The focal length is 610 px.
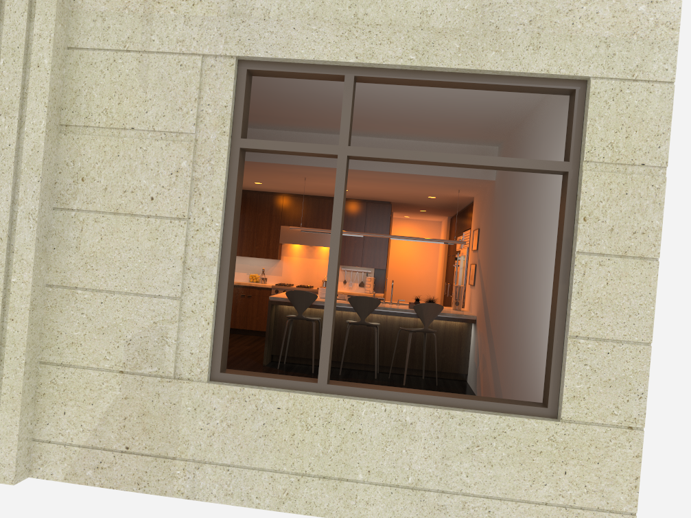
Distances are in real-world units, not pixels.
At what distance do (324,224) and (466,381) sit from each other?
414 cm

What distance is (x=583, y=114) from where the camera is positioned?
3.93m

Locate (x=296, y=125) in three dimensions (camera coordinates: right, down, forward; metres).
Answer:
(-0.58, -1.56, 7.09)

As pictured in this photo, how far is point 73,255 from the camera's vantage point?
4.20 m

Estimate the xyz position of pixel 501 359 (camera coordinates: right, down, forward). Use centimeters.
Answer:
(153, 98, 596)

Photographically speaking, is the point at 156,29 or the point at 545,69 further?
the point at 156,29

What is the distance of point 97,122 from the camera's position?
13.7 feet

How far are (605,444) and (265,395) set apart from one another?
220 cm

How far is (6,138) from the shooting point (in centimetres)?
410

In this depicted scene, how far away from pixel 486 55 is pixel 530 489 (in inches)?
110

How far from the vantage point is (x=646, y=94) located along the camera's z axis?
3828 millimetres

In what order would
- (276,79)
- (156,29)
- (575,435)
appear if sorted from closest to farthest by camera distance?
(575,435) < (156,29) < (276,79)

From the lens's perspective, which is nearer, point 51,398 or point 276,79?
point 51,398

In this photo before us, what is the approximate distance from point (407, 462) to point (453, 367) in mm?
4339

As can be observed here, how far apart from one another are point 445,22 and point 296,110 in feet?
8.78

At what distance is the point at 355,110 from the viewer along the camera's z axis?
6.12m

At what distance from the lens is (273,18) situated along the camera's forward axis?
405 centimetres

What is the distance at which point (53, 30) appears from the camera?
4064mm

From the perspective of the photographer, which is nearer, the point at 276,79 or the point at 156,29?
the point at 156,29

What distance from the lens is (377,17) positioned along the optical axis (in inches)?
157

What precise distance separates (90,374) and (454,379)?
17.2 feet

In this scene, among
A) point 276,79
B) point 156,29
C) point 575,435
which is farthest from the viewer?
point 276,79

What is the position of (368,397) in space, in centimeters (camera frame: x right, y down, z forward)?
(16, 92, 405)
